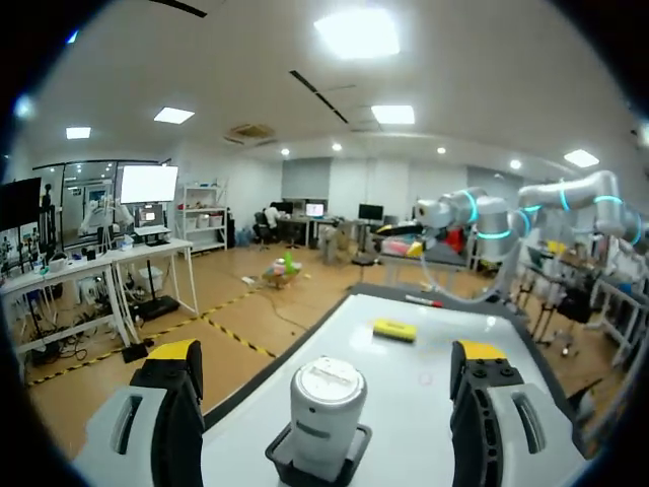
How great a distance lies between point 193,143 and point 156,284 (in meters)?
3.282

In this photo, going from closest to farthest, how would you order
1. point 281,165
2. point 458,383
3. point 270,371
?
point 458,383, point 270,371, point 281,165

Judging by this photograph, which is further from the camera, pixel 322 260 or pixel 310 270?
pixel 322 260

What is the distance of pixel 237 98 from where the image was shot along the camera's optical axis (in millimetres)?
2270

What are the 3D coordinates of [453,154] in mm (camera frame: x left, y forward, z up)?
(-2716, 3799, 2100)

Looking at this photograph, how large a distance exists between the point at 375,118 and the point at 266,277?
2972 millimetres

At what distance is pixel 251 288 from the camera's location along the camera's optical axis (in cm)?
265.0

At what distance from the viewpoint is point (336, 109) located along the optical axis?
2.760 m

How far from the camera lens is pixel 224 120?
2906 mm

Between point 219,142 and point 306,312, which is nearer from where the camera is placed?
point 306,312

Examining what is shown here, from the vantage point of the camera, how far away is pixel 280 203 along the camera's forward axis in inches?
219.72

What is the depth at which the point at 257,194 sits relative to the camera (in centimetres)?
530.1

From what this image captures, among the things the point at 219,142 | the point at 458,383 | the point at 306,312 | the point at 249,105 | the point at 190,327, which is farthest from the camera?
the point at 219,142

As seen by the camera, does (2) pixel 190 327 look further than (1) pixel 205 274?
No

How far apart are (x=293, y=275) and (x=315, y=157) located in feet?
11.924

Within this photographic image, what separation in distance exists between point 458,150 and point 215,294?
4987 mm

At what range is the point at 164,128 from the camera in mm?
2639

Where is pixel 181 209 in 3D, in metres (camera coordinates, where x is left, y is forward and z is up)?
(3.020, 3.561, 0.837)

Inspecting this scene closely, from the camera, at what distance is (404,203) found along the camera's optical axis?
4.537m

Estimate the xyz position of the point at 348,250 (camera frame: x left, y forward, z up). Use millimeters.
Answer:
(-340, 3899, 10)

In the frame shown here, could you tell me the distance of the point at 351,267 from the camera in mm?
3908

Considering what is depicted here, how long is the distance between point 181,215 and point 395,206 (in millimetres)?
4685

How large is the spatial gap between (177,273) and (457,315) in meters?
3.613
